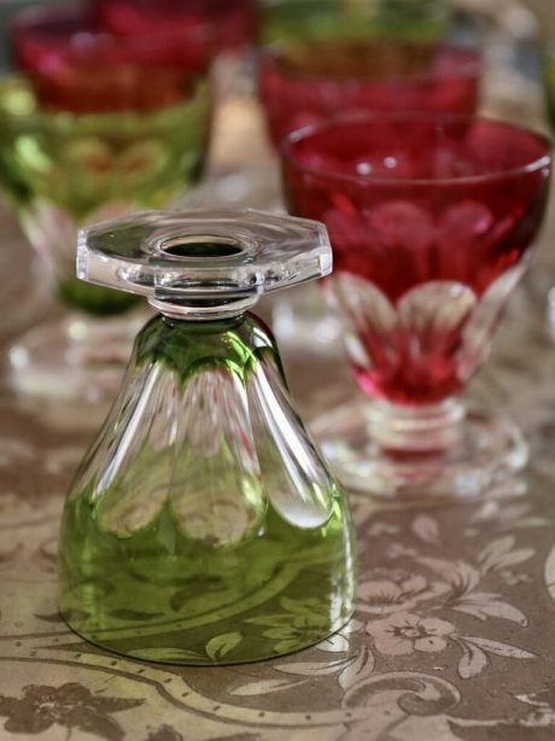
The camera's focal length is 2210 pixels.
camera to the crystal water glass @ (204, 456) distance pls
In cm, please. Looks like 52.9 centimeters.
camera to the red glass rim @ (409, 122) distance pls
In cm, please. Looks like 64.5 centimeters.
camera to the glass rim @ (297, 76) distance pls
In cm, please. Looks like 75.2 centimeters.
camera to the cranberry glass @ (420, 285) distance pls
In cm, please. Looks like 60.5 centimeters.
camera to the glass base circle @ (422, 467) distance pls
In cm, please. Looks like 62.2 centimeters.
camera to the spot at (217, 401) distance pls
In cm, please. Looks like 53.3 centimeters.
